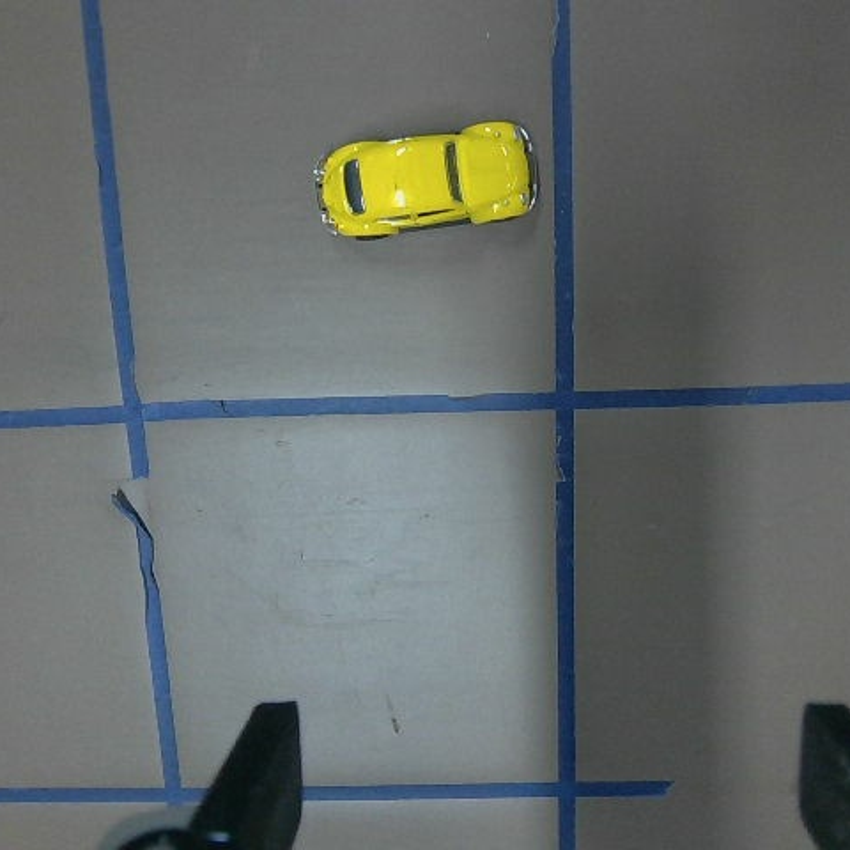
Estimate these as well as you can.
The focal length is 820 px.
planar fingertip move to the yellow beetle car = 1.6 cm left and 15.6 cm up.
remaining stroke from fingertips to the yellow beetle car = 26.4 cm.
